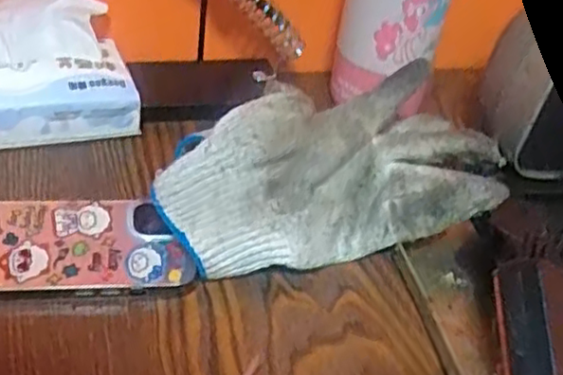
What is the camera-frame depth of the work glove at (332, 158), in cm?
38.3
